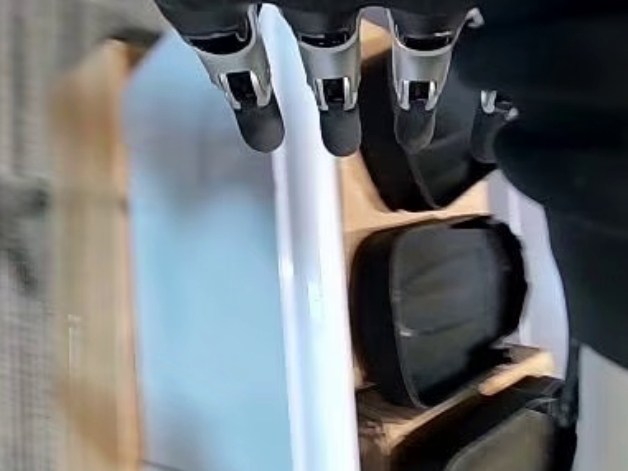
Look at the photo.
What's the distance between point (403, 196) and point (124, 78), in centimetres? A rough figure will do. ~31 centimetres
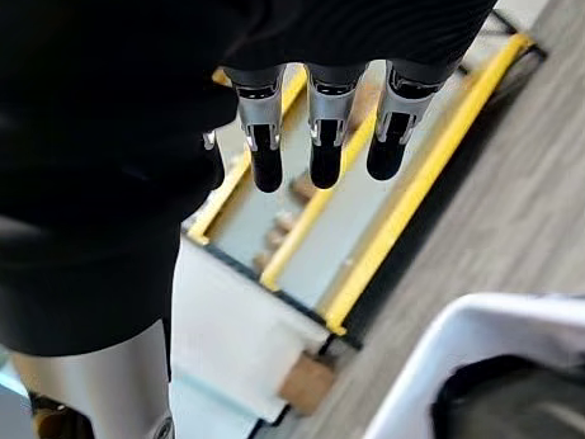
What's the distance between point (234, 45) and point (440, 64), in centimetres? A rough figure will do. ~7 centimetres
